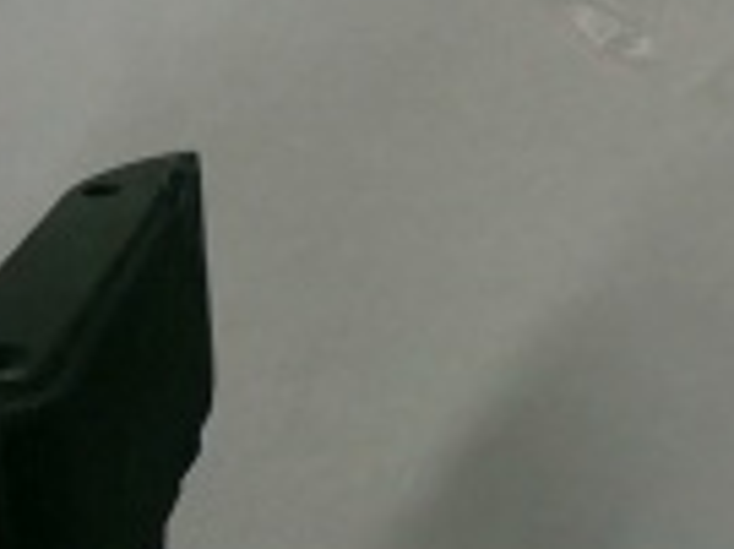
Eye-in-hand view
If you measured straight from the point at <307, 377> to the point at <627, 225> with a ruler, what would you get?
(A) 0.210 meters
(B) 0.048 meters
(C) 0.128 meters
(D) 0.078 meters
B
What's the z-distance of the point at <606, 323> from the camera?
(A) 0.155 meters
(B) 0.078 meters
A
Need the farther of the point at <51, 279> and the point at <627, 225> from the camera.
(A) the point at <51, 279>
(B) the point at <627, 225>
B
